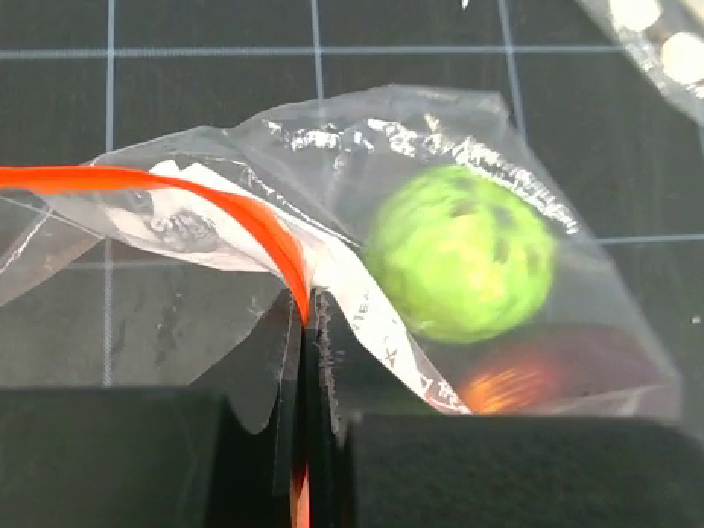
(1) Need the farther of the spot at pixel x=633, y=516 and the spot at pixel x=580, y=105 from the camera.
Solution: the spot at pixel x=580, y=105
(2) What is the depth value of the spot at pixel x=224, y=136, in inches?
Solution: roughly 11.2 inches
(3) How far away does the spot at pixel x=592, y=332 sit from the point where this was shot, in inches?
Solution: roughly 11.6 inches
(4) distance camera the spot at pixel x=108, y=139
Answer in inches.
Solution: roughly 10.9 inches
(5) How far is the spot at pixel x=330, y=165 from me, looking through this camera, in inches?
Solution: roughly 11.3 inches
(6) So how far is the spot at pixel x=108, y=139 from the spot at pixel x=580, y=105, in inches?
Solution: roughly 9.6 inches
